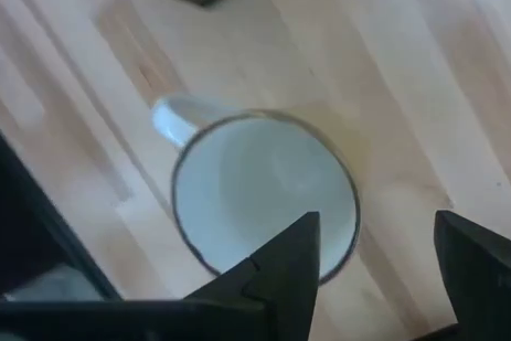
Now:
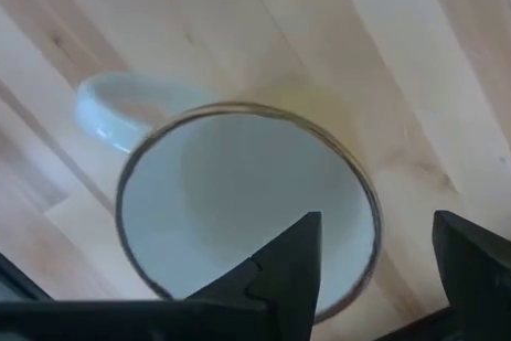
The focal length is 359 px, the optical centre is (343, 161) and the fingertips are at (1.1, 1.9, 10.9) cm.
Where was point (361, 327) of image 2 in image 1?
[369, 337]
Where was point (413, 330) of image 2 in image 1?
out of view
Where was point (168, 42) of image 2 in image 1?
[222, 73]
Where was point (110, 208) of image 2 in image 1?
[168, 210]
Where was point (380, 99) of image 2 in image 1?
[388, 127]
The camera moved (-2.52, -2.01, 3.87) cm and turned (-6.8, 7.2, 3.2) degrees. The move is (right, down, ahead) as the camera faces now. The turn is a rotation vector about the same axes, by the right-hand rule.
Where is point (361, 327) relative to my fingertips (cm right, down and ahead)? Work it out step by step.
Same point in image 1: (369, 337)
Lens distortion: small
Corrected for the turn = (369, 337) rotated by (6.8, -7.2, -3.2) degrees = (332, 286)
Shift in y = 286 - 327 = -41 px
Pixels from centre = 286 - 161 = 125 px
Depth = (focal length * move down - pixels from centre * move ahead) / shift = (359 * (-2.01) - 125 * 3.87) / (-41) = (-721.59 - 483.75) / (-41) = -1205.34 / (-41) = 29.4 cm
Right of the camera = (x - centre x) * depth / focal length = (361 - 343) * 29.4 / 359 = 1.5 cm
Down from the camera = (y - centre y) * depth / focal length = (327 - 161) * 29.4 / 359 = 13.6 cm
From the fingertips = (right, down, depth) - fingertips = (1.5, 13.6, 29.4) - (1.1, 1.9, 10.9) = (0.4, 11.7, 18.5) cm
Would the fingertips close on that exact spot? no
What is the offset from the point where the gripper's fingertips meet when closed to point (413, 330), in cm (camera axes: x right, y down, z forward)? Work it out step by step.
Same point in image 1: out of view, so can't triangulate
Depth: about 28.8 cm
Right of the camera = (x - centre x) * depth / focal length = (413 - 343) * 28.8 / 359 = 5.6 cm
Down from the camera = (y - centre y) * depth / focal length = (330 - 161) * 28.8 / 359 = 13.6 cm
From the fingertips = (right, down, depth) - fingertips = (5.6, 13.6, 28.8) - (1.1, 1.9, 10.9) = (4.5, 11.7, 17.9) cm
Would the fingertips close on that exact spot? no
